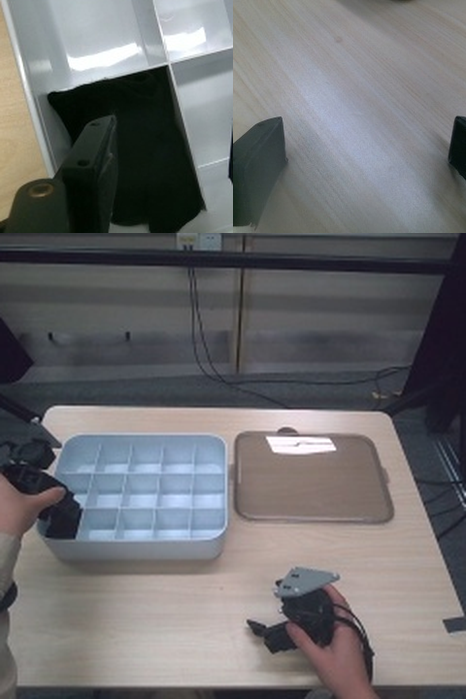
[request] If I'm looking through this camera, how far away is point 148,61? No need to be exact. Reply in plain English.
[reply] Point 148,61 has a depth from the camera of 193 mm.
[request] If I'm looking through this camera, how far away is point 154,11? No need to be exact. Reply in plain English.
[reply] Point 154,11 has a depth from the camera of 139 mm.
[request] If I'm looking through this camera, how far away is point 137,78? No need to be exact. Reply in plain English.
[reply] Point 137,78 has a depth from the camera of 143 mm.
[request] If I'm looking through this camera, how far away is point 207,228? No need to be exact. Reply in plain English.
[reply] Point 207,228 has a depth from the camera of 129 mm.
